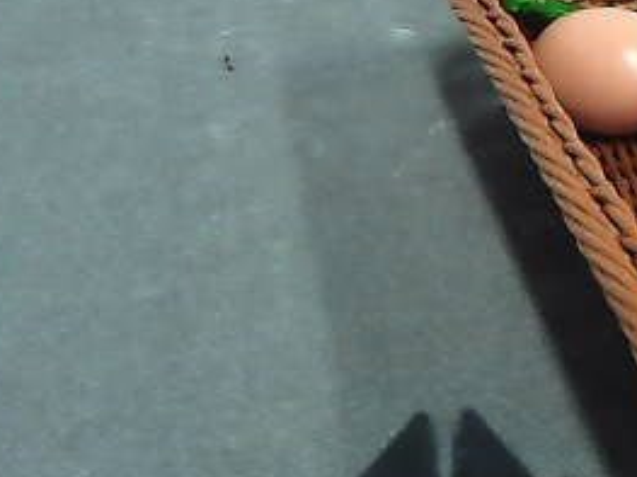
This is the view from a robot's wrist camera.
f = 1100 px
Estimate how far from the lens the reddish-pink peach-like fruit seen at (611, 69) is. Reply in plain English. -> Looks like 35.5 cm.
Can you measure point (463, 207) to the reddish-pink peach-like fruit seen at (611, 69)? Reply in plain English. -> About 6.9 cm.
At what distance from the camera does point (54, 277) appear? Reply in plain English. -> About 36.2 cm from the camera.
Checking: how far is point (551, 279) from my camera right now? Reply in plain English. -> Maybe 33.9 cm.
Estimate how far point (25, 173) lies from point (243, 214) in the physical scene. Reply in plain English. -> Around 8.8 cm.
